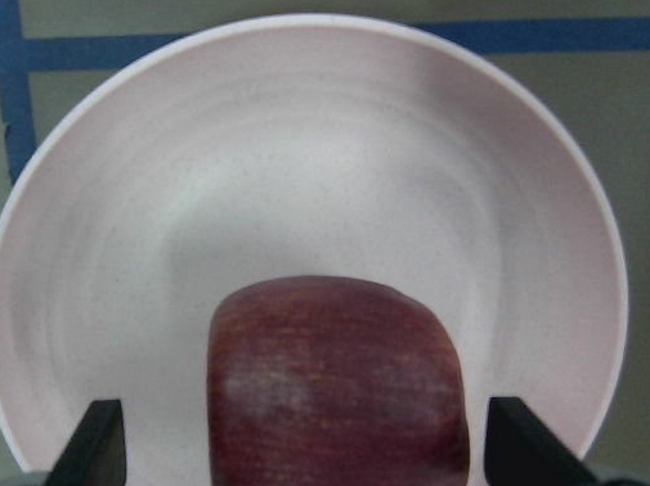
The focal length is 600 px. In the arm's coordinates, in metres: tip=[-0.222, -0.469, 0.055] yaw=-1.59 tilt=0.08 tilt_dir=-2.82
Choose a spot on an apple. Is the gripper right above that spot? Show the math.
Apple: at (340, 444)
Going straight down, the gripper lands at: (303, 415)
Gap right in the picture ≈ 0.006 m
Gap up in the picture ≈ 0.008 m (measured parallel to the ground, though from here the point appears below the landing spot)
Picture right, in the arm's axes = (cos(yaw), sin(yaw)) = (cos(-1.59), sin(-1.59)) = (-0.019, -1.000)
Picture up, in the arm's axes = (-sin(yaw), cos(yaw)) = (1.000, -0.019)
Move = gap right * picture right + gap up * picture up = 0.006 * (-0.019, -1.000) + 0.008 * (1.000, -0.019) = (0.008, -0.006) m
Target = tip + move = (-0.222, -0.469) + (0.008, -0.006) = (-0.214, -0.475) m
Length of the move = sqrt(0.008^2 + (-0.006)^2) = 0.010 m
Lined up (within 0.02 m)? 0.010 < 0.02, so yes
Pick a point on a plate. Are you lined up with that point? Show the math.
Plate: at (296, 143)
Going straight down, the gripper lands at: (303, 415)
Gap right in the picture ≈ 0.002 m
Gap up in the picture ≈ 0.067 m
Picture right, in the arm's axes = (cos(yaw), sin(yaw)) = (cos(-1.59), sin(-1.59)) = (-0.019, -1.000)
Picture up, in the arm's axes = (-sin(yaw), cos(yaw)) = (1.000, -0.019)
Move = gap right * picture right + gap up * picture up = 0.002 * (-0.019, -1.000) + 0.067 * (1.000, -0.019) = (0.067, -0.003) m
Target = tip + move = (-0.222, -0.469) + (0.067, -0.003) = (-0.155, -0.472) m
Length of the move = sqrt(0.067^2 + (-0.003)^2) = 0.067 m
Lined up (within 0.02 m)? 0.067 >= 0.02, so no
